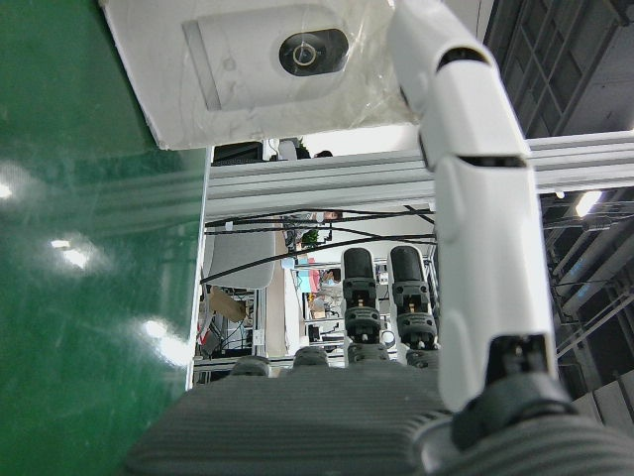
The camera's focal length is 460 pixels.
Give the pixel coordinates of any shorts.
Not in frame.
30 centimetres: is the spot at pixel (11, 270) farther than that from the camera? (yes/no)
No.
Locate any box and estimate the distance from the camera (cm).
(268, 59), 21.8 centimetres
Given the spot at pixel (522, 352) and the spot at pixel (612, 179), return the one closer to the camera.
The spot at pixel (522, 352).
